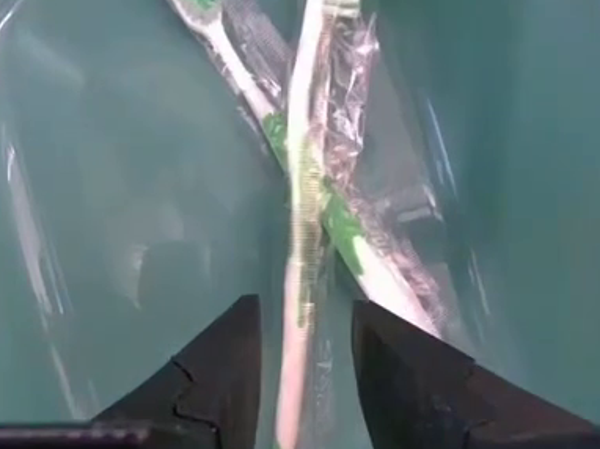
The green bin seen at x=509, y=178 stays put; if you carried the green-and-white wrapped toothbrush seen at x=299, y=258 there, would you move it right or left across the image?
Right.
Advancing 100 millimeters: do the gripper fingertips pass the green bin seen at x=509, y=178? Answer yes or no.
Yes.
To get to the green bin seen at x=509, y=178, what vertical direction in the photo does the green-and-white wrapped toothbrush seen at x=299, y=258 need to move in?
Up.
